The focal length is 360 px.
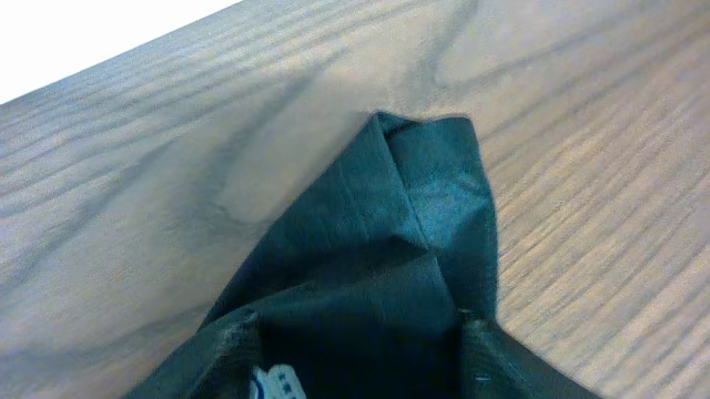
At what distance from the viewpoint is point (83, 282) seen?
0.418ft

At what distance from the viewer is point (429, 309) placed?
0.326 ft

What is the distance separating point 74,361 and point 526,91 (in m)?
0.206

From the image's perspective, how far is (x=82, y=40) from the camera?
173 mm

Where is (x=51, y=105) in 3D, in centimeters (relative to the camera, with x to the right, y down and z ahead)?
(-13.9, -4.2, 16.1)

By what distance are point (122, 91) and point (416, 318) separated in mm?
164

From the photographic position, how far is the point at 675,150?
15.3 centimetres

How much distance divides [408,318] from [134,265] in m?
0.101

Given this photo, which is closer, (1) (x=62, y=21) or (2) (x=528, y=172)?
(2) (x=528, y=172)

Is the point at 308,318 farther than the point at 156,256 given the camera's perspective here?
No

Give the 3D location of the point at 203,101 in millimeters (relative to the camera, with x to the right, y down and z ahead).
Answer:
(-70, -45, 163)

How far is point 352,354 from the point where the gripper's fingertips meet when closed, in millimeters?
9

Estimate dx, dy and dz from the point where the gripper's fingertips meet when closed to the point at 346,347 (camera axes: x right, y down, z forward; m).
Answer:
(-0.002, 0.007, 0.003)

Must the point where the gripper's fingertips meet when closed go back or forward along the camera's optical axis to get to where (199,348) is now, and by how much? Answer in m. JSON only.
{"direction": "back", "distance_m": 0.025}

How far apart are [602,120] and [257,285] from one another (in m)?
0.162

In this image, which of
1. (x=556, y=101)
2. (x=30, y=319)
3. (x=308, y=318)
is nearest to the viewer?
(x=308, y=318)

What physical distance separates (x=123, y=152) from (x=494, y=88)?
0.166 metres

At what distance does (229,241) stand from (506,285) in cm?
10.2

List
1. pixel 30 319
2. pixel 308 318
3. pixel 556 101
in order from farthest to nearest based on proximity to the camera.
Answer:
pixel 556 101, pixel 30 319, pixel 308 318

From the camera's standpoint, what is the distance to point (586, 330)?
12.1 centimetres

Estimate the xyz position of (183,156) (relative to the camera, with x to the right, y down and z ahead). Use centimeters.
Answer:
(-7.3, -1.8, 15.0)

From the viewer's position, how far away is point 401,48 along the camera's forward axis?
178mm

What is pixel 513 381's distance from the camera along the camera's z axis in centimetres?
6.1

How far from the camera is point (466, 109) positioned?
16.2 centimetres

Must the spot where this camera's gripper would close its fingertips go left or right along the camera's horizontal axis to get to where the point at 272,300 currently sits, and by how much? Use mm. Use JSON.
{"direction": "left", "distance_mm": 24}

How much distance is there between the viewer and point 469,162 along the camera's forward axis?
0.455 feet
